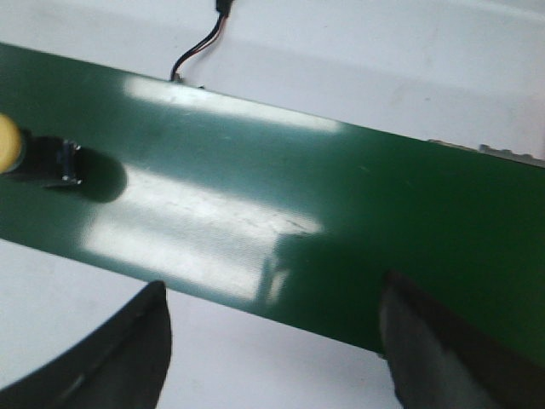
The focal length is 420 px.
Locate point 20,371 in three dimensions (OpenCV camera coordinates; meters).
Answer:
(-0.216, 0.152, 0.365)

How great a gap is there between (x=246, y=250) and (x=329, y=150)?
3.59 inches

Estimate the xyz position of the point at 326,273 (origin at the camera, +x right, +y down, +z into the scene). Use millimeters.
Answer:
(39, 53, 286)

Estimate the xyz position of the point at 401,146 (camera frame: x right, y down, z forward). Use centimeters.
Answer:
(9.1, -3.3, 29.0)

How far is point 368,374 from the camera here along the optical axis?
341 millimetres

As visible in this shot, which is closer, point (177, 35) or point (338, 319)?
point (338, 319)

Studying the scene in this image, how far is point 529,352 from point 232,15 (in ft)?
1.15

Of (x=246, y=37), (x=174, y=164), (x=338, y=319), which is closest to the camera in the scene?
(x=338, y=319)

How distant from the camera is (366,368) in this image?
0.34m

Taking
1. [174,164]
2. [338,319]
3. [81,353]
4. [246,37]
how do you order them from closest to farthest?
[81,353] < [338,319] < [174,164] < [246,37]

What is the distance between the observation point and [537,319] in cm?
27.3

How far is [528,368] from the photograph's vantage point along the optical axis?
0.07 m

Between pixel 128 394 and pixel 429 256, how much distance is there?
0.24 meters

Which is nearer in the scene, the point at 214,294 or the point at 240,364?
the point at 214,294

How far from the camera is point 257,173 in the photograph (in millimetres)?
298

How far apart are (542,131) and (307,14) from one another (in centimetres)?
22.3

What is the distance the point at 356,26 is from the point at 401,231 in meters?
0.20

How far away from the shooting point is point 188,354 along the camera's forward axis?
356 mm

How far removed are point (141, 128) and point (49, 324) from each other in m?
0.20

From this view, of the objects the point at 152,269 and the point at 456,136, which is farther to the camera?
the point at 456,136

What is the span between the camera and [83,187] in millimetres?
307

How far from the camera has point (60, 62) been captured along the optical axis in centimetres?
31.8

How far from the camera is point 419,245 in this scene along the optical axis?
0.28 m
